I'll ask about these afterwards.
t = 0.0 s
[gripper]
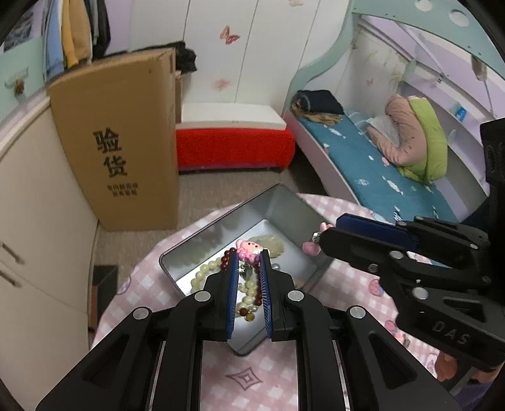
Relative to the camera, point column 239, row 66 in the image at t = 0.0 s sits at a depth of 1080 mm.
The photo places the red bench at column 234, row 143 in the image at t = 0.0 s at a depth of 1142 mm.
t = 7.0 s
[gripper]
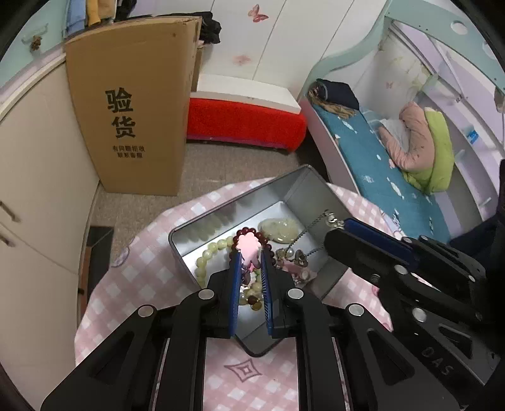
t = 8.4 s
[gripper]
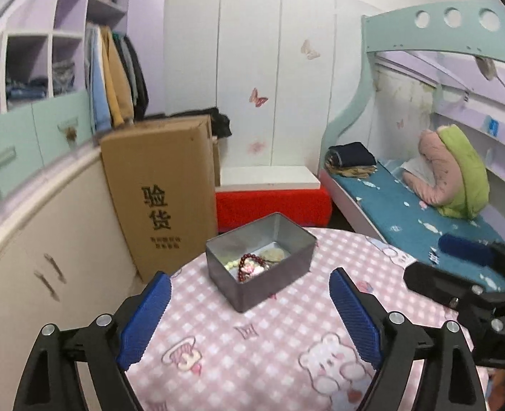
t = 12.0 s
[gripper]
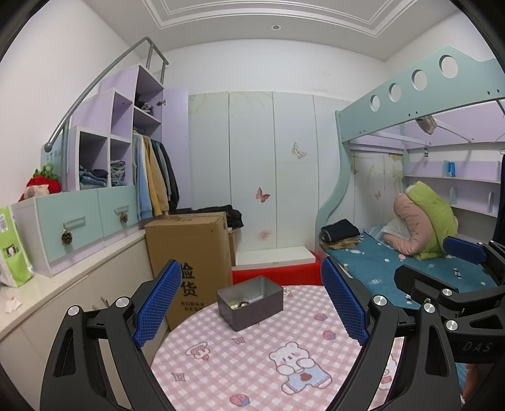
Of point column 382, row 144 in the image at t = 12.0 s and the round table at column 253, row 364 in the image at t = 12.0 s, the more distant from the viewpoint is point column 382, row 144 in the image at t = 12.0 s.
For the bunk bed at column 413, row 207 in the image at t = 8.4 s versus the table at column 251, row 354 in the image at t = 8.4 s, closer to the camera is the table.
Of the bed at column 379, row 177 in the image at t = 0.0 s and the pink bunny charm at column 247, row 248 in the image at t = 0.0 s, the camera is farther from the bed.
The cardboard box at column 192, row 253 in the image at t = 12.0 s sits 1013 mm from the camera.
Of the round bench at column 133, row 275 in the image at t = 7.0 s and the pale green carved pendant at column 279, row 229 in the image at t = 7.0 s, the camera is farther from the pale green carved pendant.
